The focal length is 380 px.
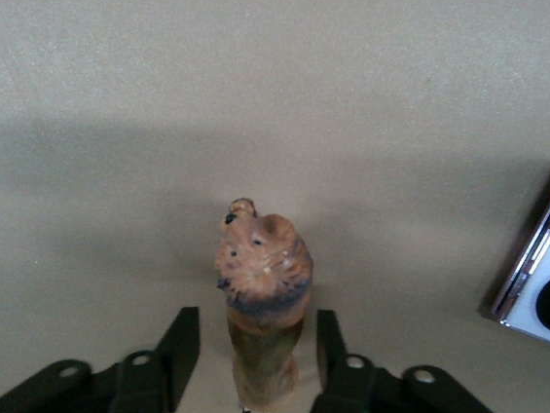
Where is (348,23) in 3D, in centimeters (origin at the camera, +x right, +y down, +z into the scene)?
(3.2, -7.9, 16.1)

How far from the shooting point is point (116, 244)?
18.8 centimetres

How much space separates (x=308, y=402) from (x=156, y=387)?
0.429 ft

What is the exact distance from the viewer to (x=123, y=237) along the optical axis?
187 millimetres

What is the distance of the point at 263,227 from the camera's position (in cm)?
12.0

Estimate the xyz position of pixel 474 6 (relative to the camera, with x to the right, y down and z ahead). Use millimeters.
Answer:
(86, -86, 158)

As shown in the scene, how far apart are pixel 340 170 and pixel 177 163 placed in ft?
0.25

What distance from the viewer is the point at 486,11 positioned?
6.22 inches

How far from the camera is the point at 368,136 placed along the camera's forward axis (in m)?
0.17

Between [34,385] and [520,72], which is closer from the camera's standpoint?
[34,385]

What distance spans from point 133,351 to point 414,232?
157 millimetres

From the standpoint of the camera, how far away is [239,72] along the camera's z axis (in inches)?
6.60

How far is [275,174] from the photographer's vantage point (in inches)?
6.98

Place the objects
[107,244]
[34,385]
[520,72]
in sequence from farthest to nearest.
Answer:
1. [107,244]
2. [520,72]
3. [34,385]

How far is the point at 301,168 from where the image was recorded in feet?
0.58

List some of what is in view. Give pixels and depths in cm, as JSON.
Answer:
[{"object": "lion statue", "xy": [262, 285], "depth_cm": 11.2}]

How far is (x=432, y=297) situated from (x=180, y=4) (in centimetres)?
18.2

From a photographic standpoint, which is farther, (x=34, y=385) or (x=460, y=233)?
(x=460, y=233)
